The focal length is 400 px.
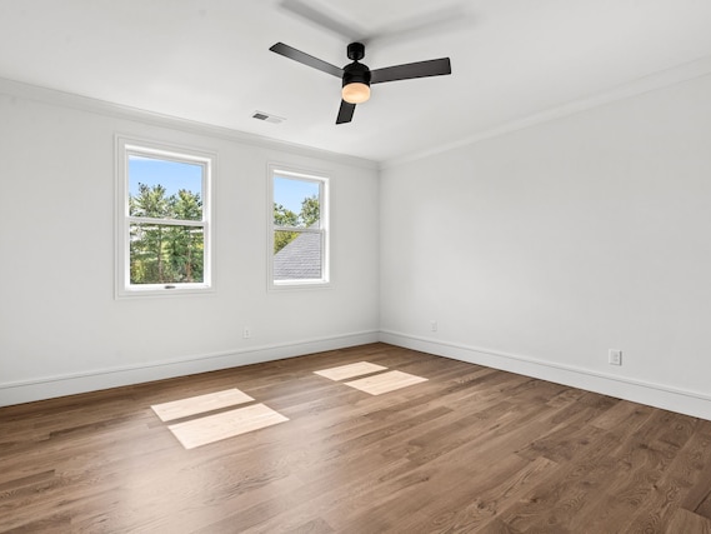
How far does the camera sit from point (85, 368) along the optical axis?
3562 mm

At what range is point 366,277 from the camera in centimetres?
579

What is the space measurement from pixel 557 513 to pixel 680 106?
3156 millimetres

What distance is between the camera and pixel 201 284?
171 inches

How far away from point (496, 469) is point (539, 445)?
485 mm

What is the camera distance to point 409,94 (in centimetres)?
351

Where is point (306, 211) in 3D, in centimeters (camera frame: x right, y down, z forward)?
(-65, -73, 529)

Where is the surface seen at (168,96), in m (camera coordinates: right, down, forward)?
(-1.66, -1.50, 3.50)

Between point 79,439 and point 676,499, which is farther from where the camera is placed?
point 79,439

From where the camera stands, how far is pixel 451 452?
252cm

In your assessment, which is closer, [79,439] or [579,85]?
[79,439]

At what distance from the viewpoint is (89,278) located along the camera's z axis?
3.58 meters

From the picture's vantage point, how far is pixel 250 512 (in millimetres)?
1879

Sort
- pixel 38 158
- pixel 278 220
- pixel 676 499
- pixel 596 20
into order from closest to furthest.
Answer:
pixel 676 499 < pixel 596 20 < pixel 38 158 < pixel 278 220

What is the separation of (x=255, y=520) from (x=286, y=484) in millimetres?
318

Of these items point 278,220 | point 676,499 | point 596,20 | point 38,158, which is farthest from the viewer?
point 278,220

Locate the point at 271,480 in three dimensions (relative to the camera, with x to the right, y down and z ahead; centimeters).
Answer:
(-46, 116, 215)

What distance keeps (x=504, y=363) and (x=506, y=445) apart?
188cm

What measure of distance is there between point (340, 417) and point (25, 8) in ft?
10.9

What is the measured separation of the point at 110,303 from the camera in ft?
12.1

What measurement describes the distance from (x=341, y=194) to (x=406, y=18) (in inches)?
123

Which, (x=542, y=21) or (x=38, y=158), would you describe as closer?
(x=542, y=21)

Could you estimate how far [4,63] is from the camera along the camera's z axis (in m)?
2.90
